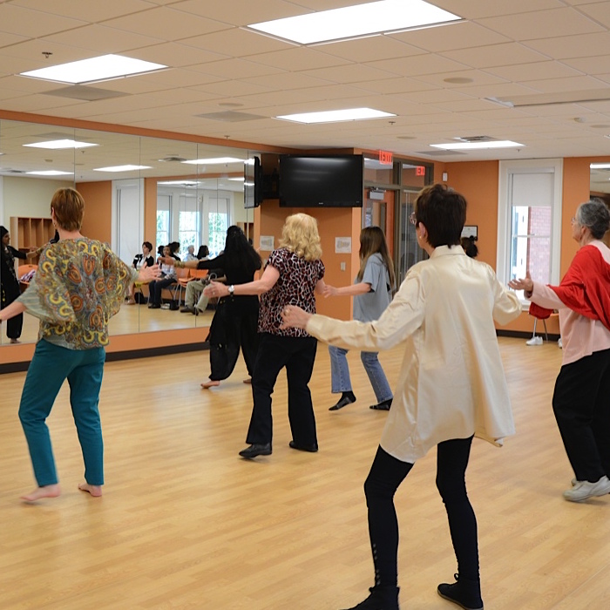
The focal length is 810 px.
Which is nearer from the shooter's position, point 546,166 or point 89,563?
point 89,563

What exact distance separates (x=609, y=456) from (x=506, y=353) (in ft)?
22.5

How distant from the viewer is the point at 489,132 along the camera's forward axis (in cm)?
1030

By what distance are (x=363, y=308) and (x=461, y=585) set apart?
12.3 ft

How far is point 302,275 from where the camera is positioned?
5047 mm

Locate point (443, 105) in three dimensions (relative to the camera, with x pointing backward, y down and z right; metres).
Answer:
(-8.27, -2.02, 1.41)

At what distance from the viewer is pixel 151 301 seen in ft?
35.0

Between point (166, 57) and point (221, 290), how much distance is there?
228 cm

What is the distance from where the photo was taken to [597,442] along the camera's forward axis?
15.1ft

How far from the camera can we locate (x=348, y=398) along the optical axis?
7105 mm

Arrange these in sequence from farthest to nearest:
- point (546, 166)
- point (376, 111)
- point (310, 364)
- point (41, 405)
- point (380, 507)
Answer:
point (546, 166)
point (376, 111)
point (310, 364)
point (41, 405)
point (380, 507)

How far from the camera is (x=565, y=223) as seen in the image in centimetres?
1306

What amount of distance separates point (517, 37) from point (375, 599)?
13.1ft

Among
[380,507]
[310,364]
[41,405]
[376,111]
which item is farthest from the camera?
[376,111]

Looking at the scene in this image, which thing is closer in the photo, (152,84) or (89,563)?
(89,563)

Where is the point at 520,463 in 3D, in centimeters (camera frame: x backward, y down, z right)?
(-540, 105, 143)

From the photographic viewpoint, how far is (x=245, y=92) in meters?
7.58

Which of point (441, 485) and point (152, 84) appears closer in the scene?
point (441, 485)

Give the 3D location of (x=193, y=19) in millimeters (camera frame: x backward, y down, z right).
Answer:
(-5109, -1792, -703)

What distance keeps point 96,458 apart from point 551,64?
446 cm

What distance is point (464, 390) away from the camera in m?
2.83

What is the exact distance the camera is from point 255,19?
16.7 ft

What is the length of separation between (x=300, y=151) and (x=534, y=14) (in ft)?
25.0
